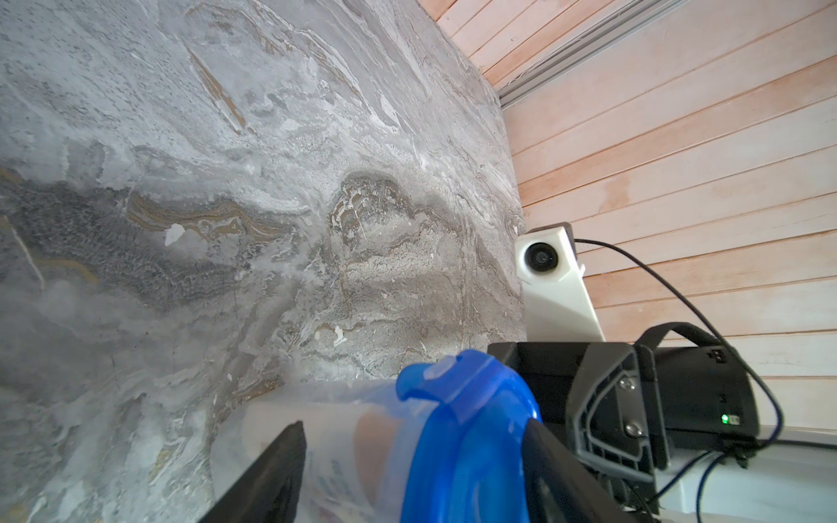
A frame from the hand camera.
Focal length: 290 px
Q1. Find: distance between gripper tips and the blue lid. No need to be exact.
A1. My estimate: 2 centimetres.

